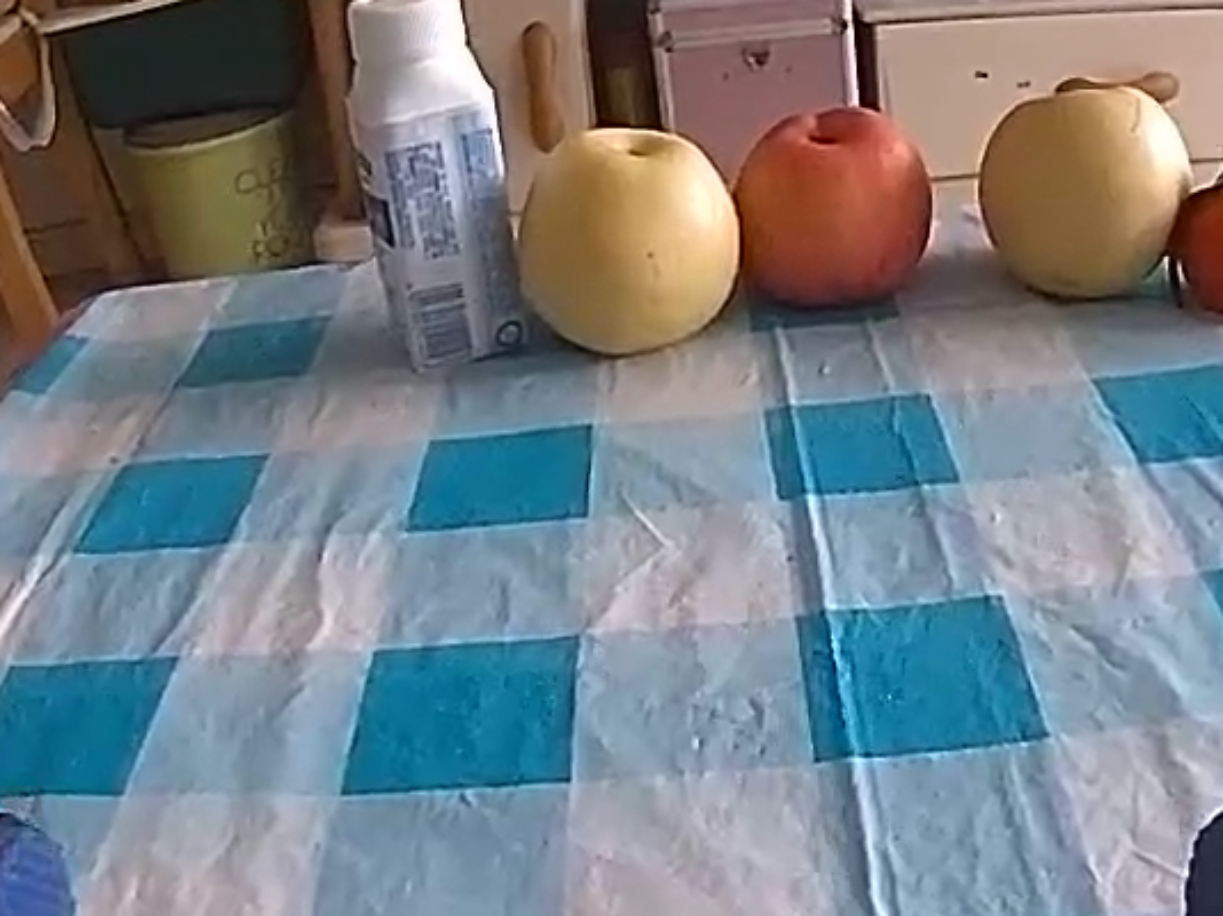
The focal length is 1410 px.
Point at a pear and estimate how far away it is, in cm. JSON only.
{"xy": [1082, 195], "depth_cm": 48.0}
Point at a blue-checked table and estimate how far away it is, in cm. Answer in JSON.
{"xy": [695, 885], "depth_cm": 28.7}
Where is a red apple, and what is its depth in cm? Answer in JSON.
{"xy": [834, 202], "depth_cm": 49.4}
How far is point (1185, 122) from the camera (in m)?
1.508
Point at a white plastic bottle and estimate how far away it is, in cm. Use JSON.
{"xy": [431, 202], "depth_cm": 48.2}
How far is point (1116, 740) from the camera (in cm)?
30.8
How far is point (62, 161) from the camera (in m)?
1.692
